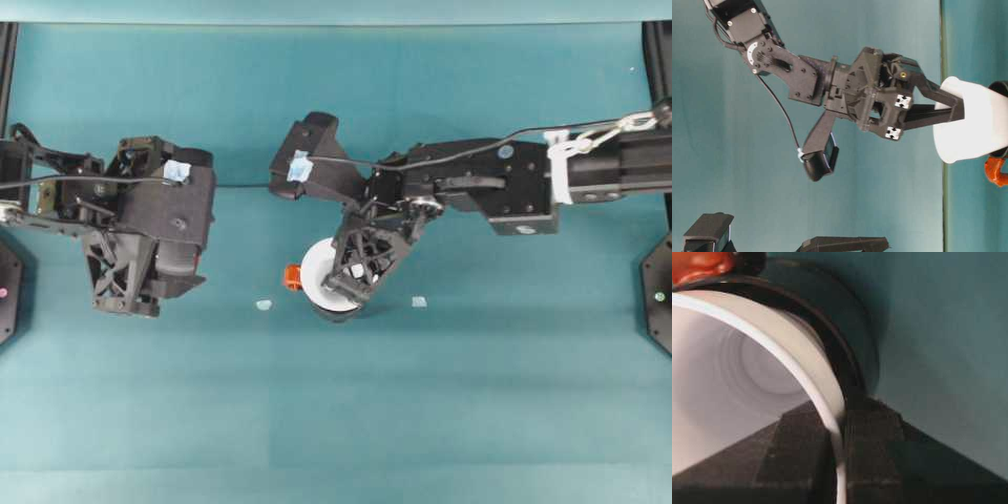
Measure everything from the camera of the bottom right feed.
<question>Give an estimate of the distance between the surface at x=876, y=285 and the surface at x=689, y=417.</question>
<answer>4 inches</answer>
<question>How far back from the lens is the surface at x=736, y=282?</question>
<answer>6 inches</answer>
<question>Tell me which of the surface at x=689, y=417 and the surface at x=876, y=285 sits nearer to the lens.</question>
<answer>the surface at x=689, y=417</answer>
<question>what depth is the surface at x=984, y=326 at</question>
<answer>9 inches</answer>
<question>How far away does the surface at x=976, y=279 sit from the point where this was shot?</question>
<answer>9 inches</answer>
